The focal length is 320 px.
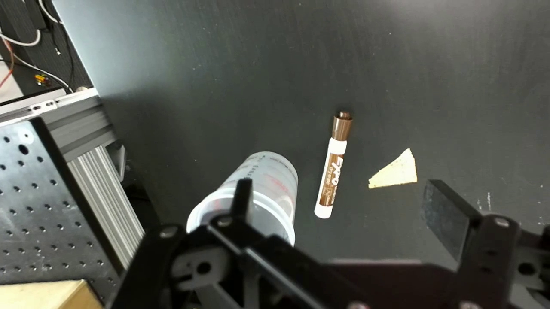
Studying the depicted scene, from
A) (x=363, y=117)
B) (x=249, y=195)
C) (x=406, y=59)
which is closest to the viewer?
(x=249, y=195)

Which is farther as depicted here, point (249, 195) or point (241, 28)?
point (241, 28)

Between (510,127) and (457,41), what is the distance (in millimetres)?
95

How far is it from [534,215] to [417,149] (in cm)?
13.7

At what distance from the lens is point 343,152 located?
1.041ft

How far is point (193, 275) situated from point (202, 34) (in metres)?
0.257

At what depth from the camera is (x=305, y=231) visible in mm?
384

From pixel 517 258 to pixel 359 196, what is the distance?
25.8 cm

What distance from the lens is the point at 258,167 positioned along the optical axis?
12.04 inches

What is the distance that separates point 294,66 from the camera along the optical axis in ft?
0.994

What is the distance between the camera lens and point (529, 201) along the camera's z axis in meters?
0.313

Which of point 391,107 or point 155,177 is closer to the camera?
point 391,107

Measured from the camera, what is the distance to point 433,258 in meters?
0.364

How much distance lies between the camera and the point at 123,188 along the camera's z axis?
0.392 m

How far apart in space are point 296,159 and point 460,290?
273mm

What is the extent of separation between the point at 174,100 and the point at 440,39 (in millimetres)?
266

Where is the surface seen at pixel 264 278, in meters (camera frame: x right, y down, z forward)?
(-0.004, 0.035, 0.090)

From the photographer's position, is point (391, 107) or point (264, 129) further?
point (264, 129)

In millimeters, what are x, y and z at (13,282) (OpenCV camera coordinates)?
(-334, 161, 402)

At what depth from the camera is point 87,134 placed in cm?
34.6

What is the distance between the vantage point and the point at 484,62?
0.886 ft

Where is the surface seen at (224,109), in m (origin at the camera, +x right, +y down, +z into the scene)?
(-0.056, -0.049, 0.337)

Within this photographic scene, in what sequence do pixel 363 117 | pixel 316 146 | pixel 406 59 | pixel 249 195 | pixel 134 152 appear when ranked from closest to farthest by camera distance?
pixel 249 195 → pixel 406 59 → pixel 363 117 → pixel 316 146 → pixel 134 152
